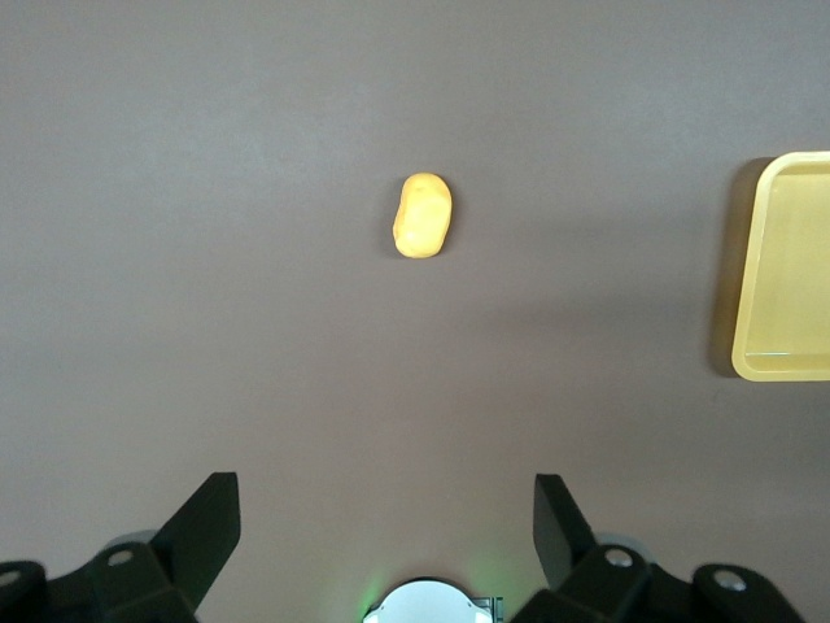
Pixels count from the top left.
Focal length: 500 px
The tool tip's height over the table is 44.5cm.
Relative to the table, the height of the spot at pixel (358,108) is 0.0cm.
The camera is 58.8cm above the table.
